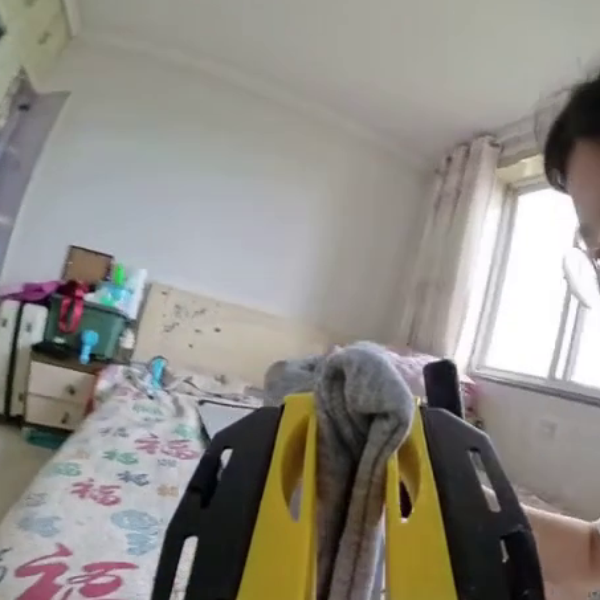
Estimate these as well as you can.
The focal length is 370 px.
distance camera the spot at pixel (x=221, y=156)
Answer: around 3.00 meters
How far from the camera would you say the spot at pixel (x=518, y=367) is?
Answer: around 2.27 meters
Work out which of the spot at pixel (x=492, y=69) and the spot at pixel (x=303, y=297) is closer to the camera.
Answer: the spot at pixel (x=492, y=69)
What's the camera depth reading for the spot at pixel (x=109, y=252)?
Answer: around 2.65 meters
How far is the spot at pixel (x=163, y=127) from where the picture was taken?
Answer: around 2.87 meters
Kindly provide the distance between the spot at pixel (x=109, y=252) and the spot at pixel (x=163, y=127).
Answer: around 1.09 meters
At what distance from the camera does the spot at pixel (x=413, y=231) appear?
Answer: around 3.51 meters
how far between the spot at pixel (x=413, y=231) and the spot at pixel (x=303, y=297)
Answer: around 1.30 meters
